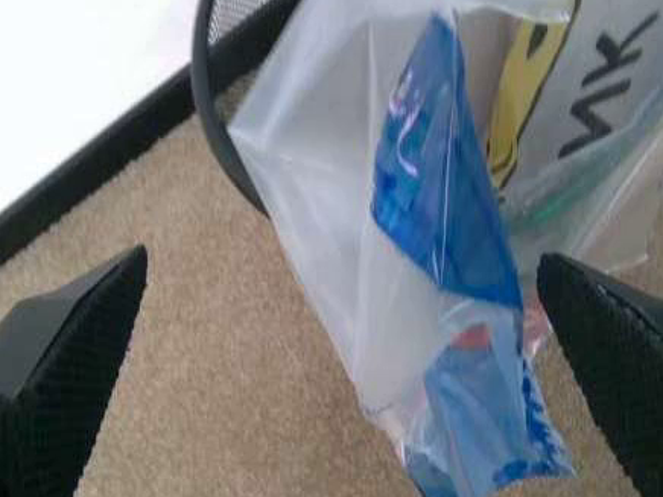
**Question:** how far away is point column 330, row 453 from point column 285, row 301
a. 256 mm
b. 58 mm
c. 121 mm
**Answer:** c

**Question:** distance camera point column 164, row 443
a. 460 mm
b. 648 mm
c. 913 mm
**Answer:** a

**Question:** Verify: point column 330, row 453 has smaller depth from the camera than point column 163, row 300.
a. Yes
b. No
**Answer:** a

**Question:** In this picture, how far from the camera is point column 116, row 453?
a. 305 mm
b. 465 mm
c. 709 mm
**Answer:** b

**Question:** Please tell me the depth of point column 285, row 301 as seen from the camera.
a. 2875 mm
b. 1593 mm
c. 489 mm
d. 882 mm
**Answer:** c

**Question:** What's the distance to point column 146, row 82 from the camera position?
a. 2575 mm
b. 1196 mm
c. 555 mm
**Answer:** c

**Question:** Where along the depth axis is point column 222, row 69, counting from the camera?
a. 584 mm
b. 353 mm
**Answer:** a

